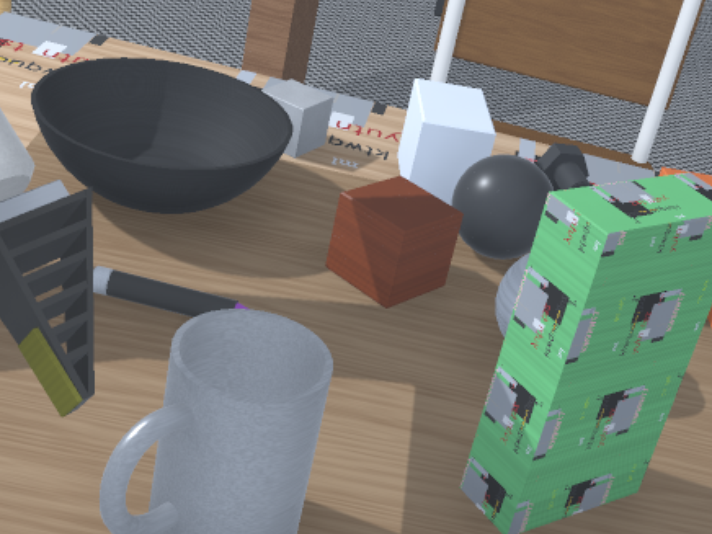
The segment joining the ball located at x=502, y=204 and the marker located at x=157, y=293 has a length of 9 inches.
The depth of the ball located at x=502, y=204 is 29 inches.
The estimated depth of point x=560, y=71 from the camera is 84 inches.
